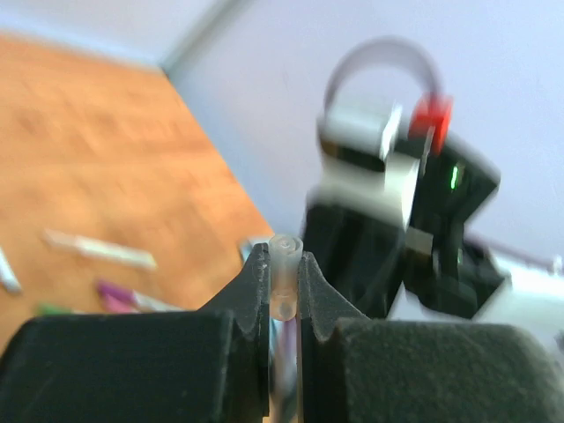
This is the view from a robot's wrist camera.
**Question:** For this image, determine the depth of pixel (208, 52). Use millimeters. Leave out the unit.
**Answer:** 773

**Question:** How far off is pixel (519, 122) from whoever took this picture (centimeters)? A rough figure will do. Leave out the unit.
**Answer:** 60

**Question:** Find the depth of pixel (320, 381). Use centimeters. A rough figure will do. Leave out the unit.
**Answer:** 6

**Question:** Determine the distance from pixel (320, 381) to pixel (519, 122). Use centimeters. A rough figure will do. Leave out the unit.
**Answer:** 71

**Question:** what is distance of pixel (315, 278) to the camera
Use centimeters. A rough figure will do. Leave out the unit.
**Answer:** 11

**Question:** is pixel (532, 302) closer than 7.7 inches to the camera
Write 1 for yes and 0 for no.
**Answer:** 0

